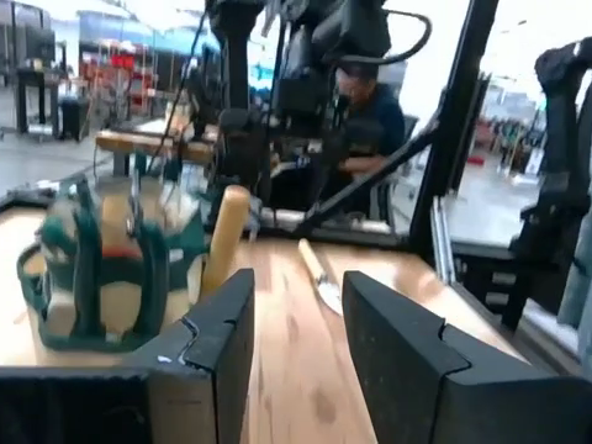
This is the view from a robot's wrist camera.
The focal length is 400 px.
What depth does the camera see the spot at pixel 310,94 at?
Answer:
0.407 m.
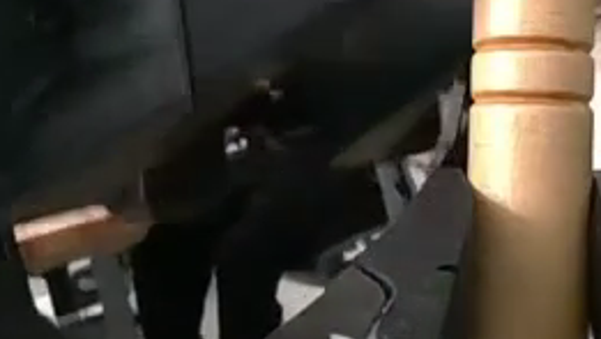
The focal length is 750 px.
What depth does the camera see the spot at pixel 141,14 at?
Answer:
0.121 m.
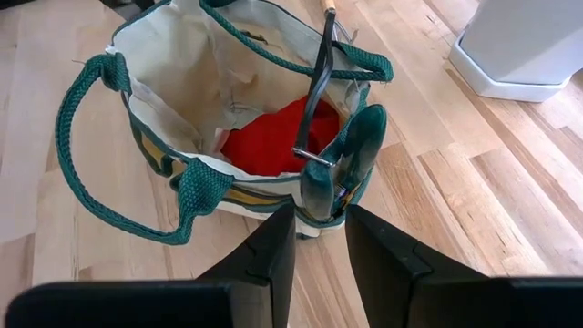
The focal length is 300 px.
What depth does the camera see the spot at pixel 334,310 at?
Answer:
0.249 m.
